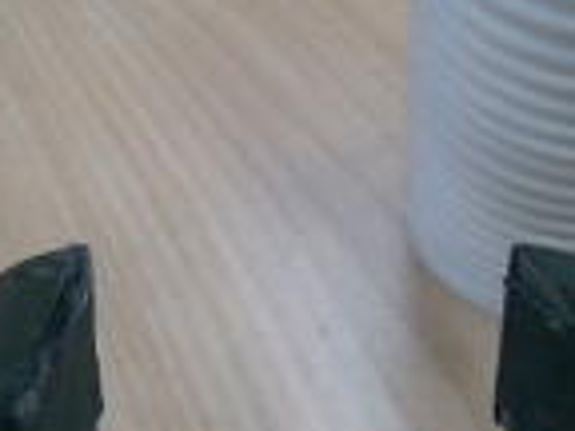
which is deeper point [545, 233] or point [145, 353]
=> Point [145, 353]
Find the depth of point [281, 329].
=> 20.8 centimeters
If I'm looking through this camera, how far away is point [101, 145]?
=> 24.9 centimeters
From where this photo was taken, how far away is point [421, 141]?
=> 19.0 centimeters
